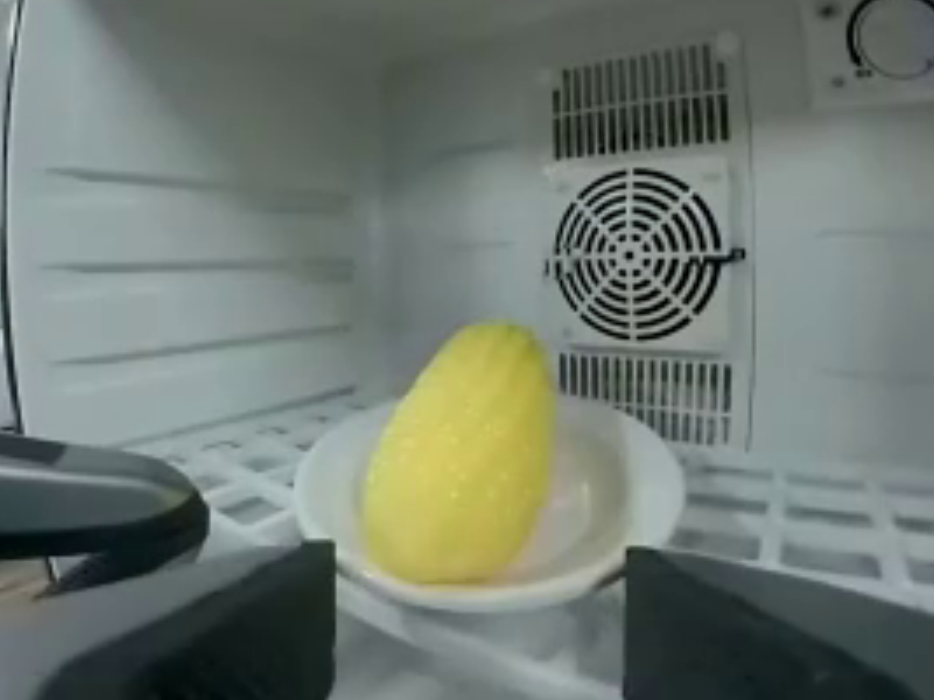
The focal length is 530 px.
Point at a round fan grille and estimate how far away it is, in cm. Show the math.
Pixel: (645, 257)
Edge pixels: (589, 180), (686, 326)
Size in the image = √((686 - 589)² + (326 - 180)²) = 175 px
Real size ≈ 8.4 cm
Depth = focal length × real size / size in the image = 530 × 8.4 / 175 = 25.4 cm
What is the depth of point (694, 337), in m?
0.231
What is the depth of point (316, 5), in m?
0.254
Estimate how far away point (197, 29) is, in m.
0.232
